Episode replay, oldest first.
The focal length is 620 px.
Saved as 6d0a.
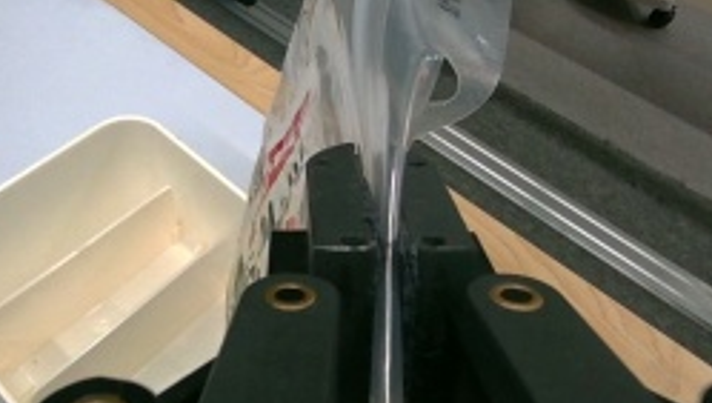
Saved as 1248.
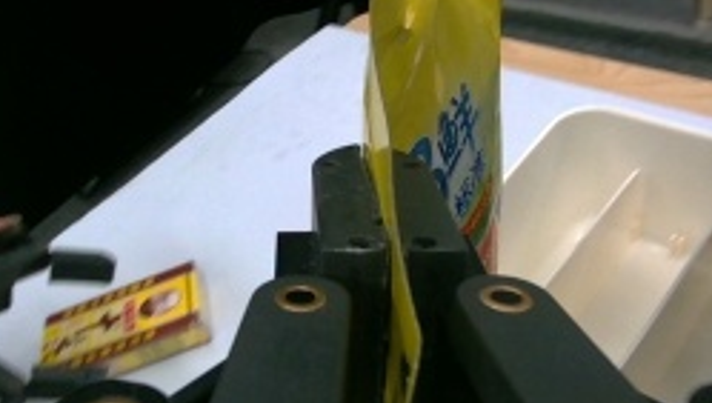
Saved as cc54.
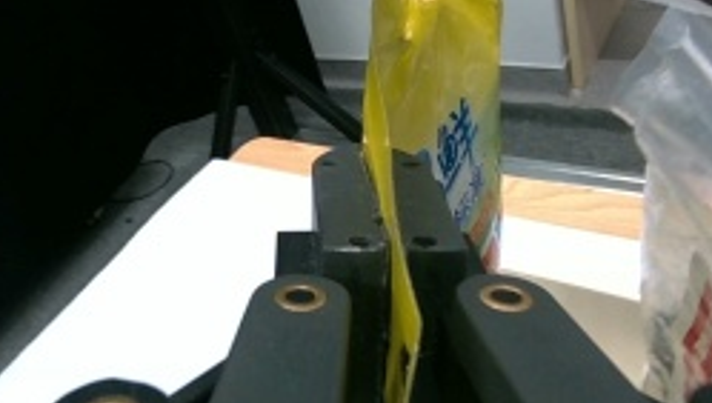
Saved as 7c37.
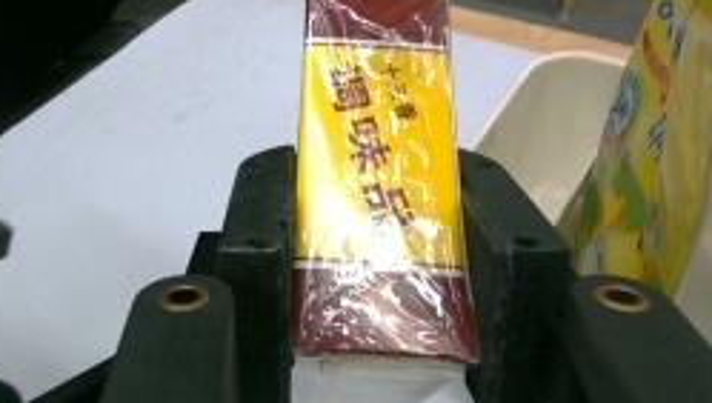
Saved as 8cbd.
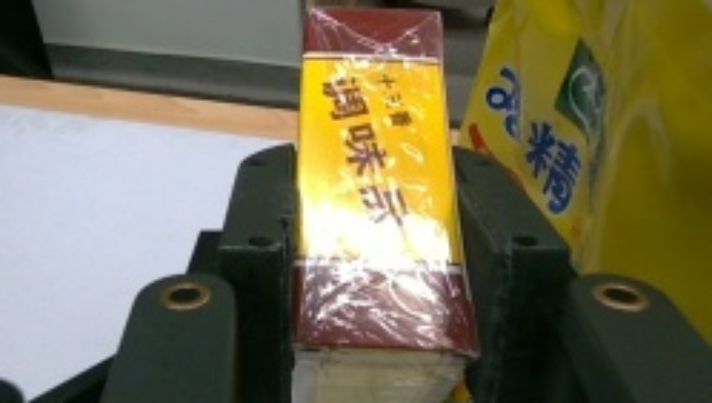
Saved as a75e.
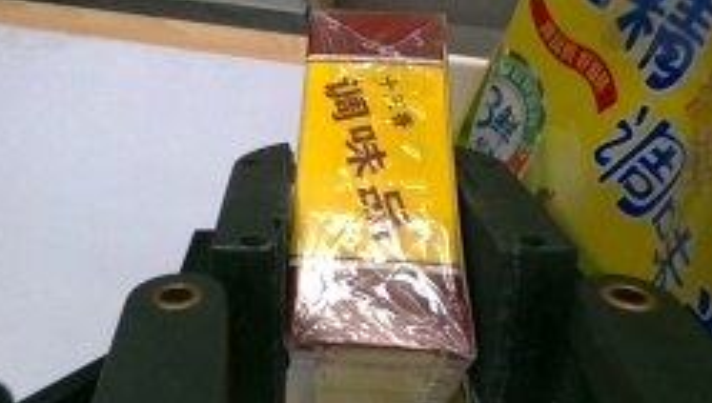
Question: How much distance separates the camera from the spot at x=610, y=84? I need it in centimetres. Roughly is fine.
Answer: 13

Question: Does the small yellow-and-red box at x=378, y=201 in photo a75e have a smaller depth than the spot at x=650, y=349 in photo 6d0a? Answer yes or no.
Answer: yes

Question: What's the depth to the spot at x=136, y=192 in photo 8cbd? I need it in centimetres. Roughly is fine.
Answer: 37

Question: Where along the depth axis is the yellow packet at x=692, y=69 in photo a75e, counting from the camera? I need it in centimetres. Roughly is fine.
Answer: 11

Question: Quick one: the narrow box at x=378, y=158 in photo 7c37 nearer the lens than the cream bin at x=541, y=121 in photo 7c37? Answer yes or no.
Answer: yes

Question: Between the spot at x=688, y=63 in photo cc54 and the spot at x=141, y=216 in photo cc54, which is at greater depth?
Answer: spot at x=141, y=216 in photo cc54

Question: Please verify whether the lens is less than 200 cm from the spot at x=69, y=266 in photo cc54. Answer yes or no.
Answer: yes

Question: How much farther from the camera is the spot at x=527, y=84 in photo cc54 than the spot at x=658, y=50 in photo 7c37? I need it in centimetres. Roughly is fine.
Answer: 132

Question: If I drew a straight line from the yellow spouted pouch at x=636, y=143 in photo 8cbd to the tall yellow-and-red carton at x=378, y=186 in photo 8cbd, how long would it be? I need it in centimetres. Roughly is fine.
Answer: 5

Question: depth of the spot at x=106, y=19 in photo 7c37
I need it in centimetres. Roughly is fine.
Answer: 156

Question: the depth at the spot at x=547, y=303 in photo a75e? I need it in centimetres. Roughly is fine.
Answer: 8

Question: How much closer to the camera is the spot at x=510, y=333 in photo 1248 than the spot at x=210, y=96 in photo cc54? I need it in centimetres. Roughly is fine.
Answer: 170

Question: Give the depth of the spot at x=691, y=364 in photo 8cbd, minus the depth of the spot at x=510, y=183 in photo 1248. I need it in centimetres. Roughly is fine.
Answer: -27

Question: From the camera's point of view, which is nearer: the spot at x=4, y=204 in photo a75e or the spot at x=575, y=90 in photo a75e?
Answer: spot at x=575, y=90 in photo a75e

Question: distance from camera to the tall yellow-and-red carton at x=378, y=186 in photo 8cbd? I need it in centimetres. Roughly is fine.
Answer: 9

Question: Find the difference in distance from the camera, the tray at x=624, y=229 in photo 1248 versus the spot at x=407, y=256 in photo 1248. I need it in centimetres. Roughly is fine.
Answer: 29

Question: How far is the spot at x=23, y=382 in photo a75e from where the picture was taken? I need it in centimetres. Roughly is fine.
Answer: 22

